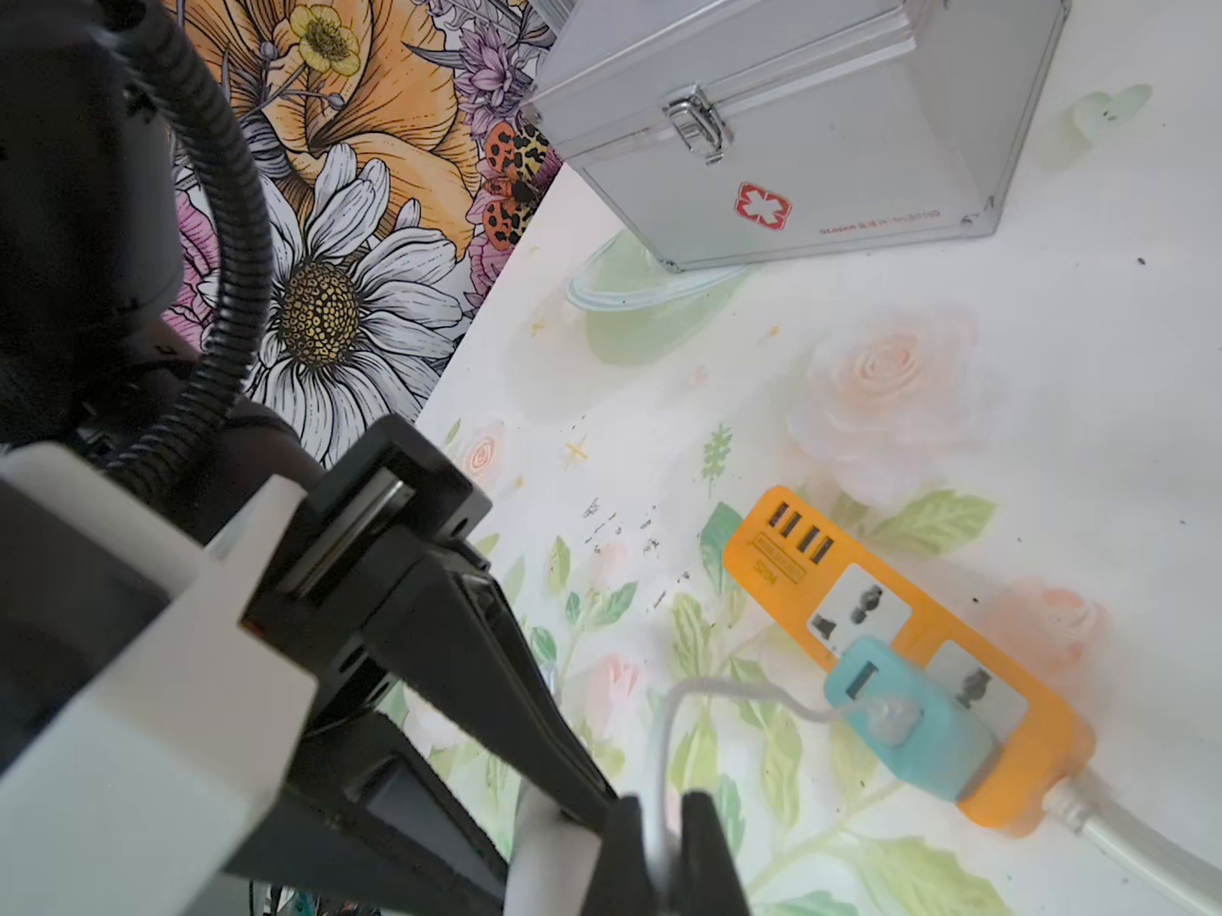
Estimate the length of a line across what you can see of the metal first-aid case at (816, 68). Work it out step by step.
Actual size ≈ 29.6 cm
Edges: (541, 68), (1046, 68)
Size in the image = 1046 − 541 = 505 px
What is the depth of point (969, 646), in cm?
23.5
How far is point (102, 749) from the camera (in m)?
0.062
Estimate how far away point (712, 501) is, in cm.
38.7
